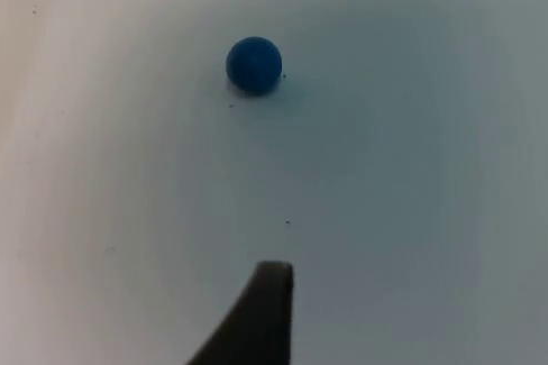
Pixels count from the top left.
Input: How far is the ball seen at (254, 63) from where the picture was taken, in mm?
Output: ~508 millimetres.
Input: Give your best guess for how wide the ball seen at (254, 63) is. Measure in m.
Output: ~0.04 metres.
